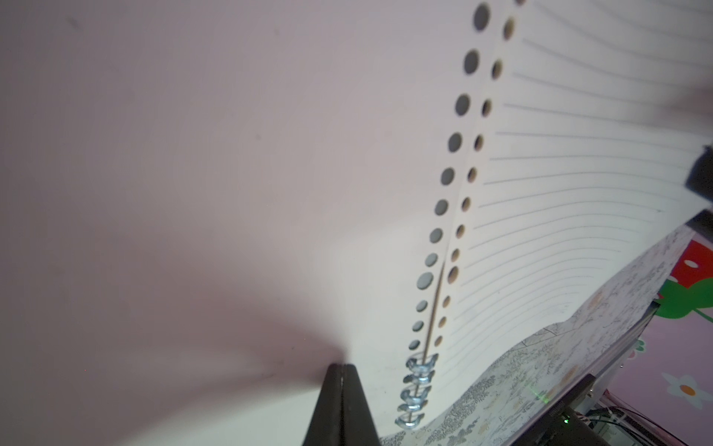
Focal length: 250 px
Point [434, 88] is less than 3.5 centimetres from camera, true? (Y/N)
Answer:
N
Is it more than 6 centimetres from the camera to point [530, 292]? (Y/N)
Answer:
Y
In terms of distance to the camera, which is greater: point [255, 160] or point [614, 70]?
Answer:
point [614, 70]
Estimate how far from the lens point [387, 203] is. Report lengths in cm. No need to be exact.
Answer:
8 centimetres
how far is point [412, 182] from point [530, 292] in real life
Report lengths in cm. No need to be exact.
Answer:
13 centimetres
